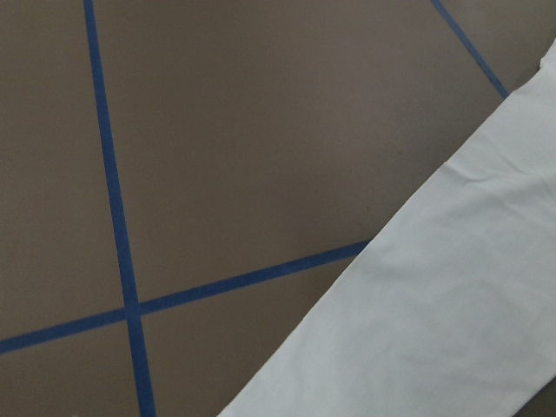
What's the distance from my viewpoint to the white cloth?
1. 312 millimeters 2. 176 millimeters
1. 312 millimeters

